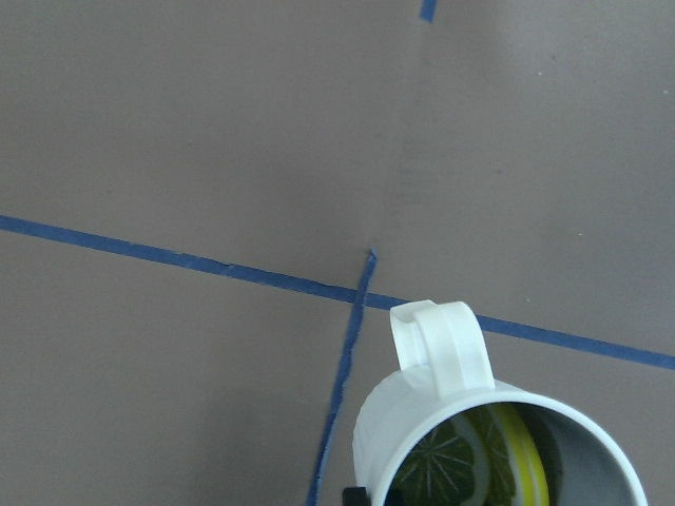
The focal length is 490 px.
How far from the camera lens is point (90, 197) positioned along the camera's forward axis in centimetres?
34.4

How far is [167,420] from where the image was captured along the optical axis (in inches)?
13.67

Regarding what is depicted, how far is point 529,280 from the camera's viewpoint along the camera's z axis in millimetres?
359

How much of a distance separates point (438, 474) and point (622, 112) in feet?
1.00

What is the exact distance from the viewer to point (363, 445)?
192 millimetres

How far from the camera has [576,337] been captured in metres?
0.36

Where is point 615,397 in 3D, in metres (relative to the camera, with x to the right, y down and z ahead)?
(0.205, 0.105, 0.362)

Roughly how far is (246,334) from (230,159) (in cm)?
12.5

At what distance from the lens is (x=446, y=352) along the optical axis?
6.72 inches

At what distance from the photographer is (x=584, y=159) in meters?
0.36

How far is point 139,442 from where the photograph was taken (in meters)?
0.35

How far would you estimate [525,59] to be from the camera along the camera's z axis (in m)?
0.36

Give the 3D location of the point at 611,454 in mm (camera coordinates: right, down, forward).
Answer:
(105, 76, 187)

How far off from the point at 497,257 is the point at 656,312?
127 millimetres

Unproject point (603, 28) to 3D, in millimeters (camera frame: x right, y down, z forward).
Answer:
(196, -168, 361)

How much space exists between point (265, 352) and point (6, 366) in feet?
0.59

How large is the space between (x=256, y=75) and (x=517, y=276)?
23.8cm

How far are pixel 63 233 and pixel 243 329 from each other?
0.466ft
